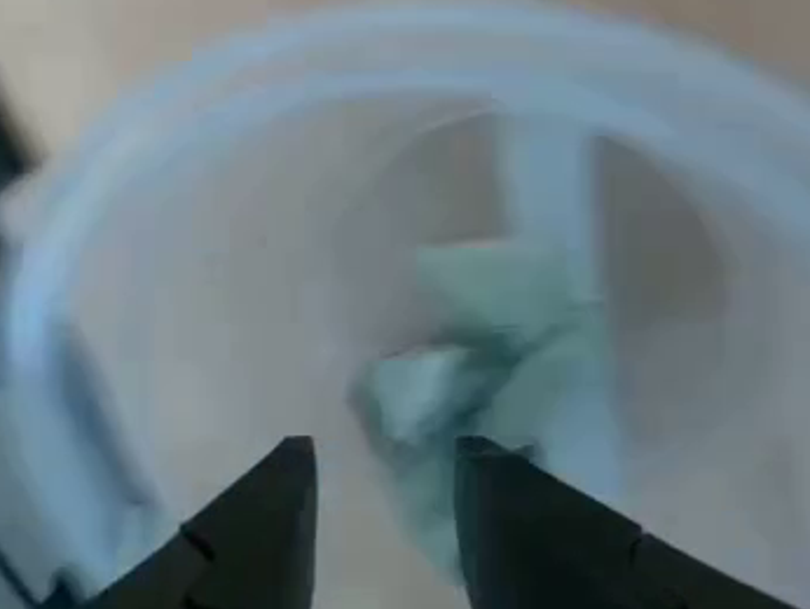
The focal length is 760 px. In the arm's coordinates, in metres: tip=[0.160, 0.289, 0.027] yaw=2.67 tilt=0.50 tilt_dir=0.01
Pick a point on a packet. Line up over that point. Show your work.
Packet: pixel (478, 380)
Where the gripper would land: (442, 362)
Offset right in the image ≈ 0.006 m
Offset up in the image ≈ -0.004 m
Image right, in the arm's axes = (cos(yaw), sin(yaw)) = (cos(2.67), sin(2.67)) = (-0.891, 0.454)
Image up, in the arm's axes = (-sin(yaw), cos(yaw)) = (-0.454, -0.891)
Move = offset right × image right + offset up × image up = 0.006 × (-0.891, 0.454) + (-0.004) × (-0.454, -0.891) = (-0.004, 0.006) m
Goal = tip + move = (0.160, 0.289) + (-0.004, 0.006) = (0.156, 0.295) m
Length of the move = √((-0.004)² + 0.006²) = 0.007 m
Lined up before moving (within 0.02 m)? 0.007 < 0.02, so yes
